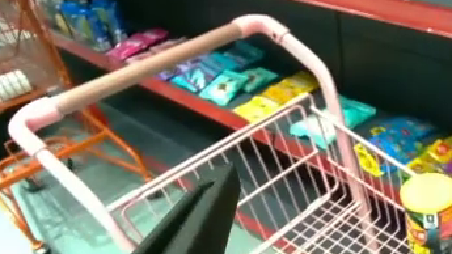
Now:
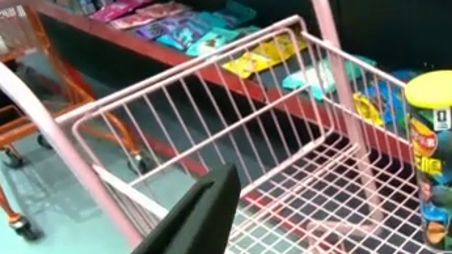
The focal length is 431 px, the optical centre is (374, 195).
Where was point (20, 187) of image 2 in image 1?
[38, 211]
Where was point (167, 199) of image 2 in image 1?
hidden
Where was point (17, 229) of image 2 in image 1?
out of view
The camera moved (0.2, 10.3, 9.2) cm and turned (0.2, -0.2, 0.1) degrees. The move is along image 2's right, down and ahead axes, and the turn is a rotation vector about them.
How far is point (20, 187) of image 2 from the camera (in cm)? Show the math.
Same point in image 1: (38, 211)
Lens distortion: too large to triangulate
Depth by eye ≈ 164.3 cm
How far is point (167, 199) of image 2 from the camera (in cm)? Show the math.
Same point in image 1: hidden, so can't triangulate
Depth by eye ≈ 152.3 cm
